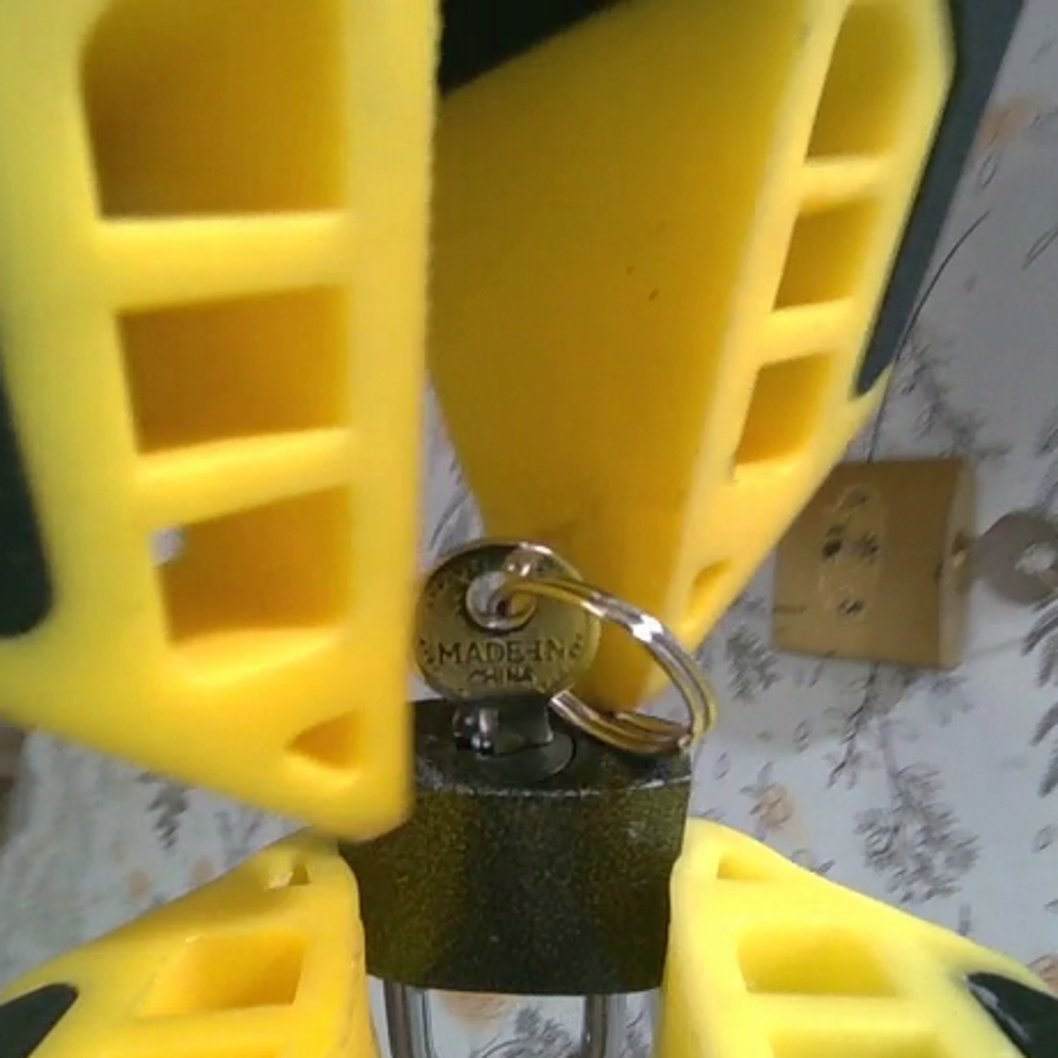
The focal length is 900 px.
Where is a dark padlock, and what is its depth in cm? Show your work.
Pixel: (522, 882)
Opposite edges: (504, 993), (524, 700)
Size in pixels = sqrt((524 - 504)^2 + (993 - 700)^2) = 294 px
Physical size ≈ 2.4 cm
Depth = focal length * physical size / size in pixels = 900 * 2.4 / 294 = 7.3 cm
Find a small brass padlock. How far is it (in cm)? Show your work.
Pixel: (873, 574)
Opposite edges: (867, 659), (882, 462)
Size in pixels = sqrt((882 - 867)^2 + (659 - 462)^2) = 198 px
Physical size ≈ 4.5 cm
Depth = focal length * physical size / size in pixels = 900 * 4.5 / 198 = 20.5 cm
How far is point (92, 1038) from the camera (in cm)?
5.8
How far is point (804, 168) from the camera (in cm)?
5.7
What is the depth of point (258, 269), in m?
0.037
